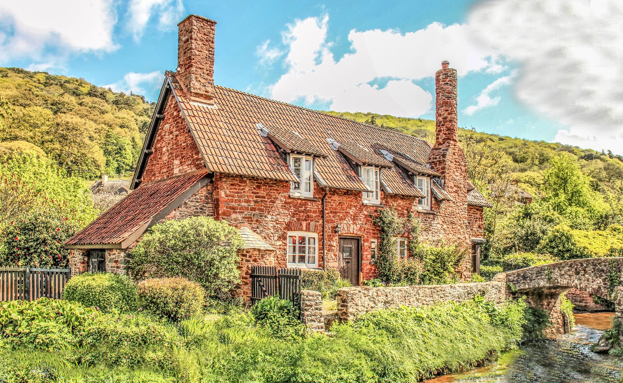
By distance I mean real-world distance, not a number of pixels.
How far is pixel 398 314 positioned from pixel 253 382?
19.9 ft

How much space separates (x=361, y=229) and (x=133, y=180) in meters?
9.59

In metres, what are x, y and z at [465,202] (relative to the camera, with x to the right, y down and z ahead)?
(7.70, 0.53, 26.02)

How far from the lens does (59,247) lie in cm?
1856

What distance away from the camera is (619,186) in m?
68.0

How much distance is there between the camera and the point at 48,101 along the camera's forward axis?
188 ft

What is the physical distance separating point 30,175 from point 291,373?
17496mm

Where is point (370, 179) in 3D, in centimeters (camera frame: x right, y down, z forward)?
(246, -50, 2158)

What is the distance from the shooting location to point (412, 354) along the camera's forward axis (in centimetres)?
1402

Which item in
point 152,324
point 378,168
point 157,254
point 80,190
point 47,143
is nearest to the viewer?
point 152,324

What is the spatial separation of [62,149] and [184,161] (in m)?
38.5

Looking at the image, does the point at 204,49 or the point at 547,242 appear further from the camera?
the point at 547,242

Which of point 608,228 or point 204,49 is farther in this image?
point 608,228

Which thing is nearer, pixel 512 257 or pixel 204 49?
pixel 204 49

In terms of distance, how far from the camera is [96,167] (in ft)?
180

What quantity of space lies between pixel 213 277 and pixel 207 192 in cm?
338

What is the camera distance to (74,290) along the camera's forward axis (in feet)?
41.7

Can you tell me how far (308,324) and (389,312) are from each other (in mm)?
3163

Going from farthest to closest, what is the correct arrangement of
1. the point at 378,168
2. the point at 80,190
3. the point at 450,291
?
the point at 80,190 > the point at 378,168 > the point at 450,291

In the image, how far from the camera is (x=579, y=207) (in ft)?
160

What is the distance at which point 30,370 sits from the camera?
9.27 meters

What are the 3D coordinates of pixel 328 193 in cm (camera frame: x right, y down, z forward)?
(66, 6, 1966)

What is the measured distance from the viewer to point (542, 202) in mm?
44281
